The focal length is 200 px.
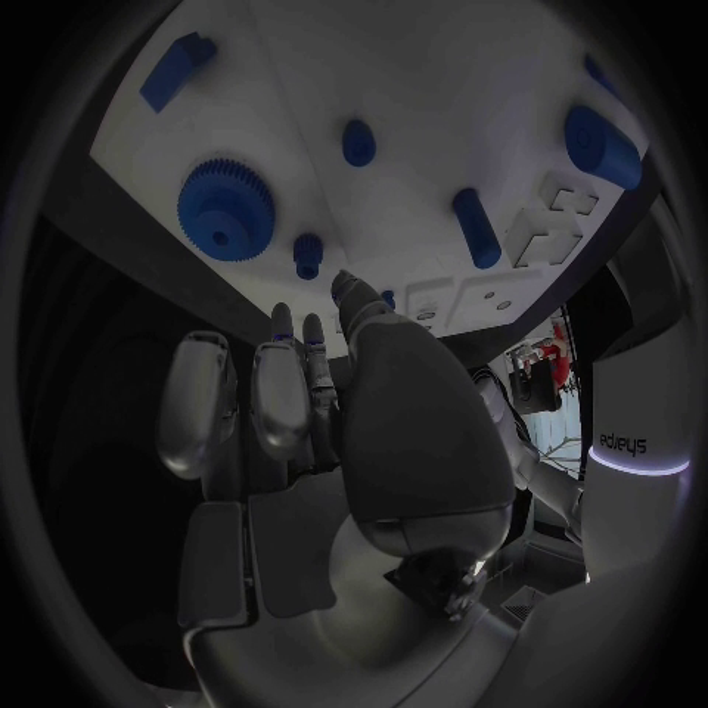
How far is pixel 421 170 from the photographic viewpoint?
0.265ft

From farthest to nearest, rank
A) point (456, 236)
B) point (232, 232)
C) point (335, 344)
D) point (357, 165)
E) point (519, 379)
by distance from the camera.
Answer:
point (519, 379)
point (335, 344)
point (456, 236)
point (232, 232)
point (357, 165)

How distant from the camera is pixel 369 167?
81 millimetres

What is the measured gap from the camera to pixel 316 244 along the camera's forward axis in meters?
0.132

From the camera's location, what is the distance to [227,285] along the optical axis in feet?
0.550

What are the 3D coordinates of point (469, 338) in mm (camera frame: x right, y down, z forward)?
(246, -25, 362)

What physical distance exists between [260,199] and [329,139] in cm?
4.7

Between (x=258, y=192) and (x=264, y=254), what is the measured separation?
0.056 m

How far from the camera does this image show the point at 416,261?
0.166 metres

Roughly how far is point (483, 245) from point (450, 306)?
0.159 meters

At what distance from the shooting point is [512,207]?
102 millimetres

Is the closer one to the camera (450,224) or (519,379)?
(450,224)

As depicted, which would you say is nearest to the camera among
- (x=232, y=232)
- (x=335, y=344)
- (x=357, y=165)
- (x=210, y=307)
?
(x=357, y=165)

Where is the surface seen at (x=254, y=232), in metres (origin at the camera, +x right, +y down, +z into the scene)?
(-0.059, -0.060, 0.106)

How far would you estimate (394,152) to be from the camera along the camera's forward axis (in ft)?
0.242

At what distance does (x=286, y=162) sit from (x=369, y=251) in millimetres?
73

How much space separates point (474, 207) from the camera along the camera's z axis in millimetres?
85

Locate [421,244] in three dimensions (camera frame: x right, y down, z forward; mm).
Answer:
(51, -62, 128)

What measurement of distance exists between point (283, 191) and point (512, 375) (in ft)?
6.534

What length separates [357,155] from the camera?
63 millimetres

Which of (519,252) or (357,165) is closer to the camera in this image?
(357,165)

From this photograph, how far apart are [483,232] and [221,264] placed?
18.7 centimetres

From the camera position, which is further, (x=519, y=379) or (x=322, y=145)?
(x=519, y=379)
